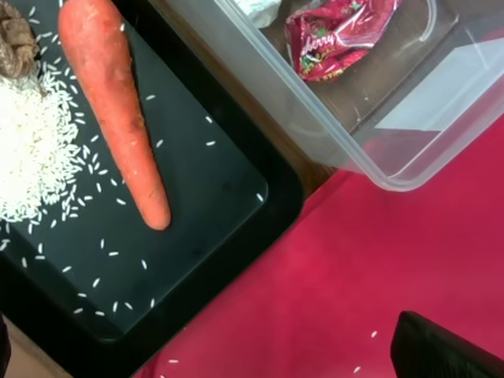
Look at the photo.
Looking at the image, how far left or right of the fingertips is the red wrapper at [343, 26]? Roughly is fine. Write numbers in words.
right ninety-seven millimetres
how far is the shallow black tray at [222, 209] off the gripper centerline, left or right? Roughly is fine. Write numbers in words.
right fourteen millimetres
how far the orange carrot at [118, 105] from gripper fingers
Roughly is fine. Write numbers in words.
one hundred seventy-five millimetres
